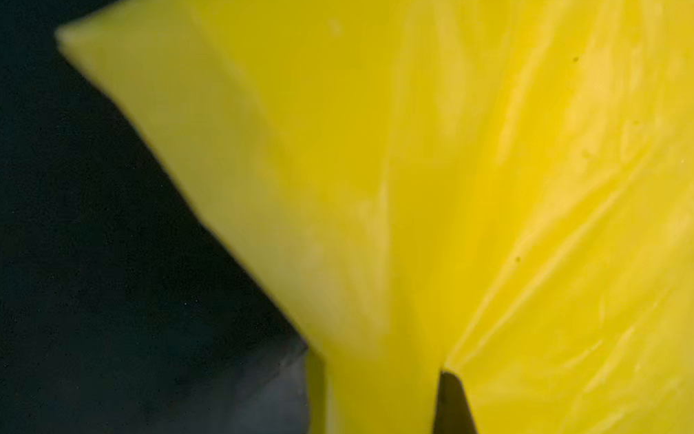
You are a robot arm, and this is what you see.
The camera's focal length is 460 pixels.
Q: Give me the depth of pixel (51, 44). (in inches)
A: It's roughly 3.8 inches from the lens.
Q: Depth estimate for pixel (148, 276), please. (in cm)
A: 11.2 centimetres, roughly.
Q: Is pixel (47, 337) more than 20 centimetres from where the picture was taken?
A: No
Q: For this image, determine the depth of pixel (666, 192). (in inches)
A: I'd say 4.2 inches.
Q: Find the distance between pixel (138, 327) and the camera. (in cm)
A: Pixel (138, 327) sits about 11.4 centimetres away.
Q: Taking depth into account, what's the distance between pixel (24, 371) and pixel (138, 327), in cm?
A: I'd say 2.1 centimetres.
